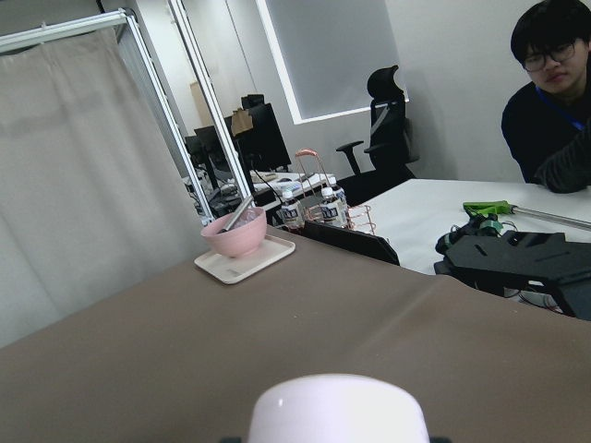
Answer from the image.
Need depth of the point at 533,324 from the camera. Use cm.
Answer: 58.4
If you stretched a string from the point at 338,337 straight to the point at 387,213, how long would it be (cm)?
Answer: 85.9
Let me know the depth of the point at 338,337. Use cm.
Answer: 70.7
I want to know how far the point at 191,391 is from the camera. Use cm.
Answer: 69.8
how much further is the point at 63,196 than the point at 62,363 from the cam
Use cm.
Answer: 79.2
